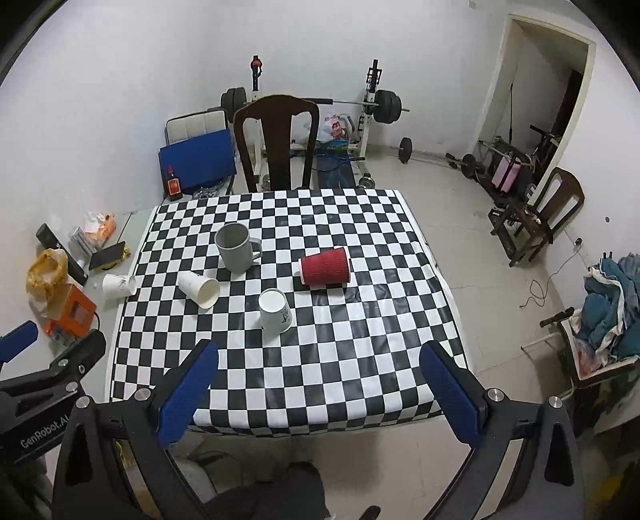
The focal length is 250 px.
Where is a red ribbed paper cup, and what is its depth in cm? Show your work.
Location: (325, 265)
Edge pixels: (319, 252), (324, 287)
Size in pixels = √((324 - 319)² + (287 - 252)²) = 35 px
Physical size ≈ 8.2 cm
Distance from the camera = focal length × physical size / size in pixels = 250 × 8.2 / 35 = 58.6 cm
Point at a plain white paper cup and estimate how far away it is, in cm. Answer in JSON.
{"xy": [199, 289], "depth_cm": 49.8}
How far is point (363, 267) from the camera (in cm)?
64.6
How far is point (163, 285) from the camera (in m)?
0.576
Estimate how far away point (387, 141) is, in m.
2.415
